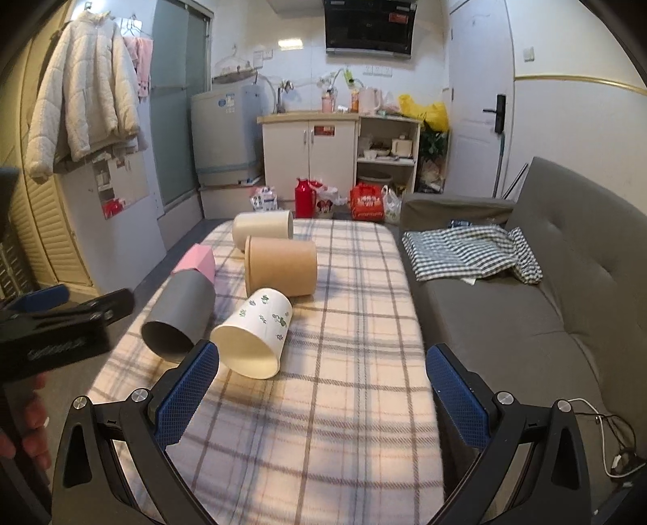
Which is more close to camera, the spot at column 350, row 344 or the spot at column 159, row 97?
Options: the spot at column 350, row 344 | the spot at column 159, row 97

the spot at column 350, row 344

Find the distance between the spot at column 273, row 173 and the camera.
Options: 72.9 inches | 34.8 inches

72.9 inches

From the camera's point of view, which is nearer: the spot at column 269, row 63 or the spot at column 276, row 468?
Options: the spot at column 276, row 468 | the spot at column 269, row 63

the spot at column 276, row 468

Say how far the spot at column 269, row 63 is from the spot at column 350, row 337.
Options: 31.7 inches | 55.1 inches | 95.5 inches | 18.3 inches

95.5 inches

Find the distance between the spot at column 354, row 358 and the spot at column 273, row 173.
Options: 43.7 inches | 26.0 inches | 73.5 inches

73.5 inches

Between the spot at column 159, row 97 and the spot at column 276, row 468, how far is it?
Options: 40.3 inches | 77.6 inches

77.6 inches

